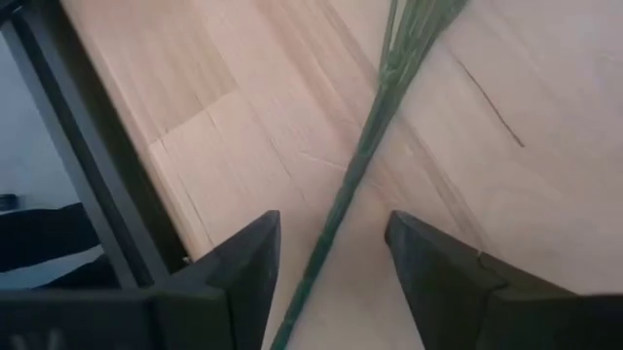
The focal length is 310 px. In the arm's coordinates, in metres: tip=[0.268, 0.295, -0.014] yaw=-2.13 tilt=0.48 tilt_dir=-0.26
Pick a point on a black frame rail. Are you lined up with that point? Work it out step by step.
Black frame rail: at (89, 165)
Where the gripper would land: (341, 225)
Gap right in the picture: about -0.097 m
Gap up in the picture: about 0.022 m
Picture right, in the arm's axes = (cos(yaw), sin(yaw)) = (cos(-2.13), sin(-2.13)) = (-0.531, -0.848)
Picture up, in the arm's axes = (-sin(yaw), cos(yaw)) = (0.848, -0.531)
Move = gap right * picture right + gap up * picture up = -0.097 * (-0.531, -0.848) + 0.022 * (0.848, -0.531) = (0.070, 0.071) m
New position = tip + move = (0.268, 0.295) + (0.070, 0.071) = (0.338, 0.366) m
Length of the move = sqrt(0.070^2 + 0.071^2) = 0.100 m
Lined up (within 0.02 m)? 0.100 >= 0.02, so no
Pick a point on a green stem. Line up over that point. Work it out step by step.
Green stem: at (355, 185)
Where the gripper would land: (341, 225)
Gap right in the picture: about 0.005 m
Gap up in the picture: about 0.013 m
Picture right, in the arm's axes = (cos(yaw), sin(yaw)) = (cos(-2.13), sin(-2.13)) = (-0.531, -0.848)
Picture up, in the arm's axes = (-sin(yaw), cos(yaw)) = (0.848, -0.531)
Move = gap right * picture right + gap up * picture up = 0.005 * (-0.531, -0.848) + 0.013 * (0.848, -0.531) = (0.008, -0.011) m
New position = tip + move = (0.268, 0.295) + (0.008, -0.011) = (0.276, 0.284) m
Length of the move = sqrt(0.008^2 + (-0.011)^2) = 0.014 m
Lined up already (within 0.02 m)? 0.014 < 0.02, so yes
